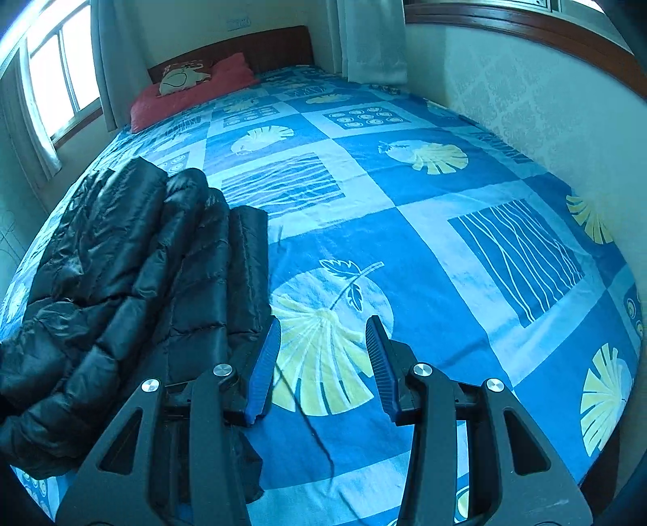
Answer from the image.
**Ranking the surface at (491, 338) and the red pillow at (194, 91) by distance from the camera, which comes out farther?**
red pillow at (194, 91)

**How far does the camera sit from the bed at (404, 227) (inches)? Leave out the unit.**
9.9

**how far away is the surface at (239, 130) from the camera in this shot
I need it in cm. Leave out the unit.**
51.8

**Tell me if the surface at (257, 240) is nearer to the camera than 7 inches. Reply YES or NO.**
NO

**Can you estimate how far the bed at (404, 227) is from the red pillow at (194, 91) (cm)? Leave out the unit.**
139.8

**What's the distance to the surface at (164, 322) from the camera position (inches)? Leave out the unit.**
6.4

